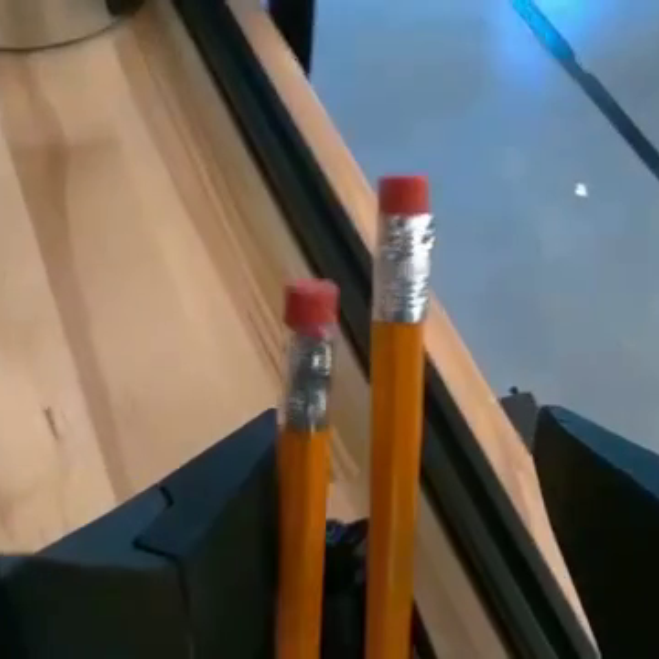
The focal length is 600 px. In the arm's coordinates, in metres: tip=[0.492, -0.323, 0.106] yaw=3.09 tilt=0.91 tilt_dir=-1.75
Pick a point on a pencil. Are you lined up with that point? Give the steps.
Pencil: at (304, 614)
Going straight down, the gripper lands at: (346, 550)
Error right in the image ≈ -0.021 m
Error up in the image ≈ -0.031 m
Image right, in the arm's axes = (cos(yaw), sin(yaw)) = (cos(3.09), sin(3.09)) = (-0.999, 0.052)
Image up, in the arm's axes = (-sin(yaw), cos(yaw)) = (-0.052, -0.999)
Move = error right × image right + error up × image up = -0.021 × (-0.999, 0.052) + (-0.031) × (-0.052, -0.999) = (0.023, 0.030) m
Target = tip + move = (0.492, -0.323) + (0.023, 0.030) = (0.515, -0.293) m
Distance to move = √(0.023² + 0.030²) = 0.038 m
Lined up (within 0.02 m)? 0.038 ≥ 0.02, so no
